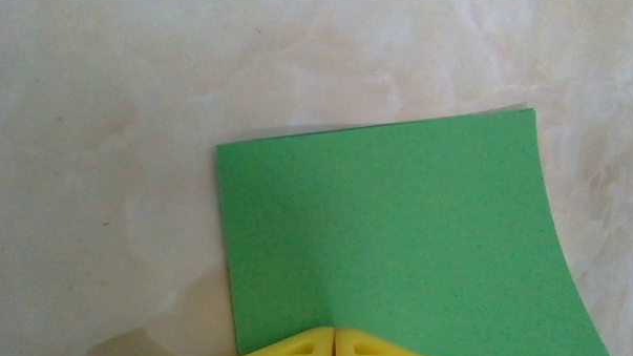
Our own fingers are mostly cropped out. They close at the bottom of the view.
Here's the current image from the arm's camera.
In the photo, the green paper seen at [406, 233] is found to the right of the gripper.
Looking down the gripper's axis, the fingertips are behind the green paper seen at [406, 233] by 17 mm.
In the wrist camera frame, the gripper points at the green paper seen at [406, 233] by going up.
